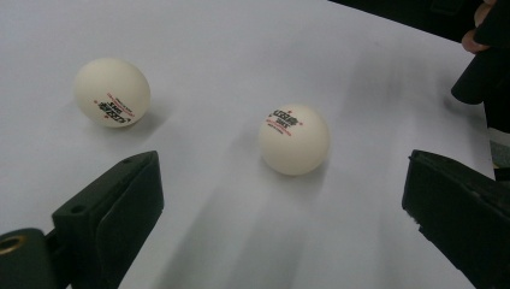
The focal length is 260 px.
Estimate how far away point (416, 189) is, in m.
0.076
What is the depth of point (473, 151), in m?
0.198
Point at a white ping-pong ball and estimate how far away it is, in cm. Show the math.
Pixel: (112, 90)
Endpoints: (111, 58), (111, 127)
Apparent size = 127 - 58 = 69 px
Actual size ≈ 3.8 cm
Depth = focal length * actual size / apparent size = 260 * 3.8 / 69 = 14.3 cm
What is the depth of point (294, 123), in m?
0.130
